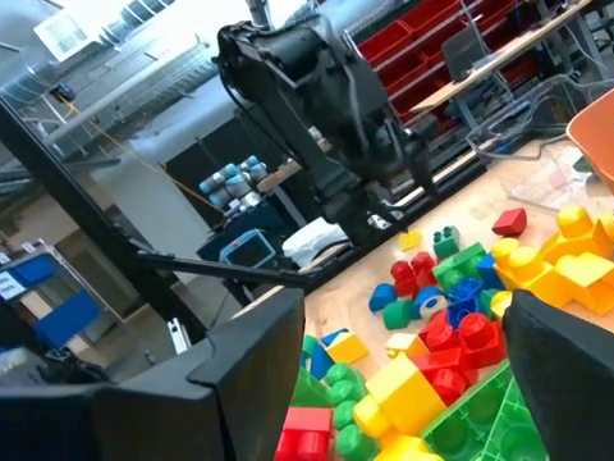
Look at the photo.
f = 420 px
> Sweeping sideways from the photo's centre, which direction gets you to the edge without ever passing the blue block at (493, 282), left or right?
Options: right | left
left
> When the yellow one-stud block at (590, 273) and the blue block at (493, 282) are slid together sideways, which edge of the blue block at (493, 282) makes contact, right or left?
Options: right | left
right
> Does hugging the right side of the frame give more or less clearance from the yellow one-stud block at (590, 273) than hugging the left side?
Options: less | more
less
